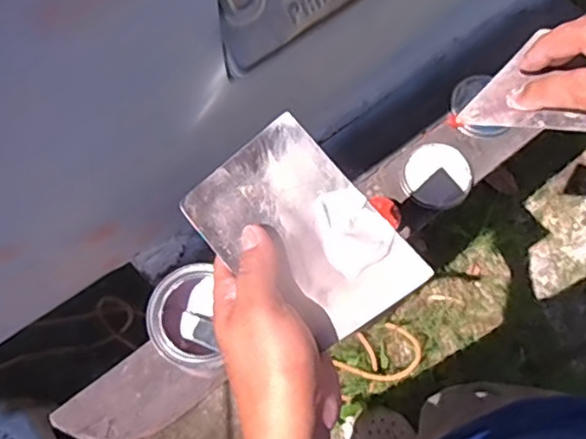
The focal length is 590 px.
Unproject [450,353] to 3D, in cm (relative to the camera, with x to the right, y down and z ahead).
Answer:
(36.5, 31.2, 138.6)

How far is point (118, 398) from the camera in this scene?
0.69 m

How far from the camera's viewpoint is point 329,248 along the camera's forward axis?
14.58 inches

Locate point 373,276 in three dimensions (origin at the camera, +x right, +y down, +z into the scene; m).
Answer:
(0.050, 0.036, 0.374)

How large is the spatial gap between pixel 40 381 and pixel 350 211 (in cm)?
121.0

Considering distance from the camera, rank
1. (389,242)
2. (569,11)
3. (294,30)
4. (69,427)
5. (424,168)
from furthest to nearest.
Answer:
(569,11)
(424,168)
(69,427)
(294,30)
(389,242)

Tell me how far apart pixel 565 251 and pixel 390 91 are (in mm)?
832

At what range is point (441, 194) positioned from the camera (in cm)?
80.4

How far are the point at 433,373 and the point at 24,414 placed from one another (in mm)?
871

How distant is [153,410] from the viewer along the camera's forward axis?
69.5 centimetres

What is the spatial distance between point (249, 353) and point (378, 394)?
42.30 inches

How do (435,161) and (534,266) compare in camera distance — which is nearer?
(435,161)

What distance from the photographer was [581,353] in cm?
139.2

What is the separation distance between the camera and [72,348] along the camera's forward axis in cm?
139.5

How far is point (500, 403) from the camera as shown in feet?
2.00

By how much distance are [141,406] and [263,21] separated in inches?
17.96

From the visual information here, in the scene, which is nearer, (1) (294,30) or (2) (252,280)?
(2) (252,280)

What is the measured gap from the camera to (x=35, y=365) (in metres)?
1.35

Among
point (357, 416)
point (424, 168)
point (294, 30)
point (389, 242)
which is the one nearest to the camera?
point (389, 242)

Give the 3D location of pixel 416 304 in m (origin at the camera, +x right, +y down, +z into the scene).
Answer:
(0.290, 0.200, 1.403)

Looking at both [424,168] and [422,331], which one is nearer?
[424,168]

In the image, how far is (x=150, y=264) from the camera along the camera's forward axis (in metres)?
0.75

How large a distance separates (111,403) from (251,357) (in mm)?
438
